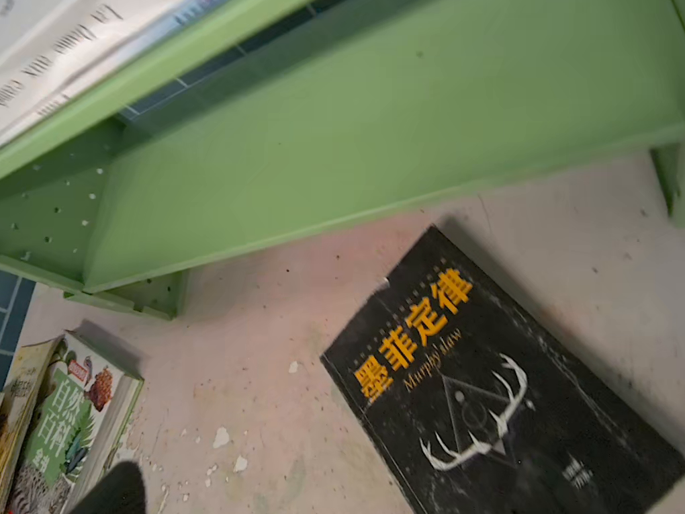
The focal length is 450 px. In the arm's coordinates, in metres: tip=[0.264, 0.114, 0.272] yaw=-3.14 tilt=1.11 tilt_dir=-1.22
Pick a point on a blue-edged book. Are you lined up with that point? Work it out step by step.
Blue-edged book: at (202, 1)
Spot straight below the gripper: (555, 499)
Error right in the picture ≈ -0.039 m
Error up in the picture ≈ 0.154 m
Picture right, in the arm's axes = (cos(yaw), sin(yaw)) = (cos(-3.14), sin(-3.14)) = (-1.000, -0.002)
Picture up, in the arm's axes = (-sin(yaw), cos(yaw)) = (0.002, -1.000)
Move = error right * picture right + error up * picture up = -0.039 * (-1.000, -0.002) + 0.154 * (0.002, -1.000) = (0.039, -0.154) m
New position = tip + move = (0.264, 0.114) + (0.039, -0.154) = (0.303, -0.040) m
Distance to move = sqrt(0.039^2 + (-0.154)^2) = 0.159 m
Lined up (within 0.02 m)? 0.159 >= 0.02, so no
